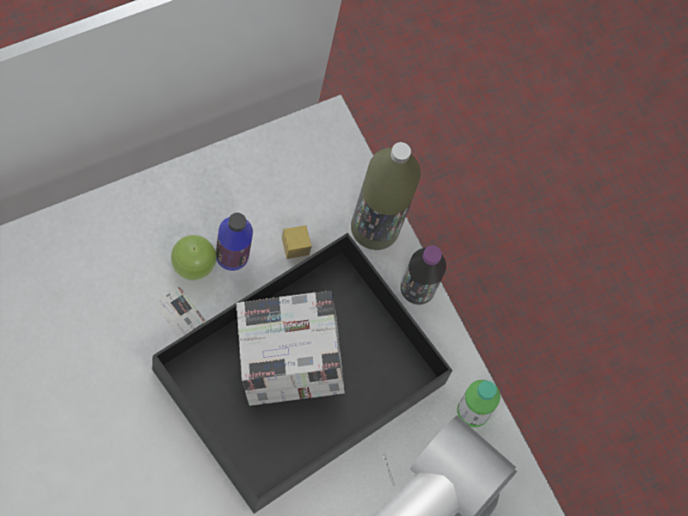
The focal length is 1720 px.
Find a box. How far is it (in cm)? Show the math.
Location: (290, 348)
Opposite edges: (282, 296), (295, 399)
Span in the image = √((295 - 282)² + (399 - 296)²) = 104 px
Real span ≈ 17.0 cm
Distance from the camera = focal length × real span / span in the image = 1720 × 17.0 / 104 = 281.2 cm
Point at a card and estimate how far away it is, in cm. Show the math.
Location: (180, 311)
Opposite edges: (167, 294), (193, 329)
Span in the image = √((193 - 167)² + (329 - 294)²) = 44 px
Real span ≈ 7.5 cm
Distance from the camera = focal length × real span / span in the image = 1720 × 7.5 / 44 = 293.2 cm
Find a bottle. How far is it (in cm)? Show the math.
Location: (234, 242)
Opposite edges: (217, 239), (250, 243)
Span in the image = √((250 - 217)² + (243 - 239)²) = 33 px
Real span ≈ 5.6 cm
Distance from the camera = focal length × real span / span in the image = 1720 × 5.6 / 33 = 291.9 cm
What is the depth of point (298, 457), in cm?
286.9
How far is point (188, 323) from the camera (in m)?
2.94
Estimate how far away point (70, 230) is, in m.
2.98
